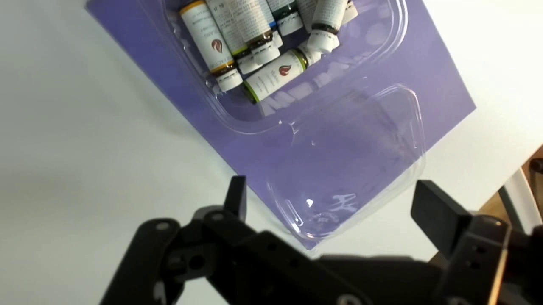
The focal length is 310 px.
Tell me if the purple sheet @ column 432, row 71 is nearer to the camera than 0.2 meters. Answer yes or no.
Answer: no
The spot at column 163, row 36 — depth?
Answer: 0.274 meters
What depth does the camera see the spot at column 42, row 127 at?
Answer: 0.274 meters
